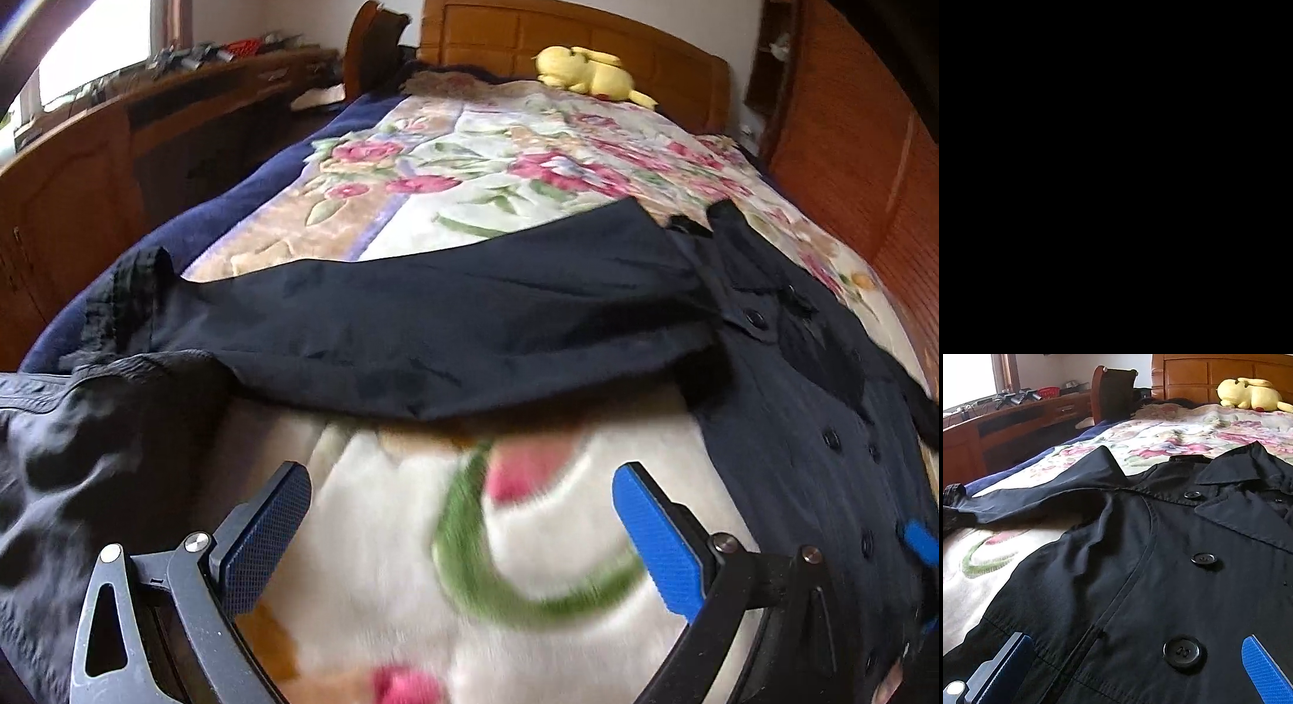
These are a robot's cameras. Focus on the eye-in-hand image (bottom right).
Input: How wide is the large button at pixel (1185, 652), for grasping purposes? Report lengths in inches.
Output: about 0.9 inches
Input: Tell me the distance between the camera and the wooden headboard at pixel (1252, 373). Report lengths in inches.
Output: about 47.2 inches
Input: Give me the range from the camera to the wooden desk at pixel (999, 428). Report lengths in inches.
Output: about 42.1 inches
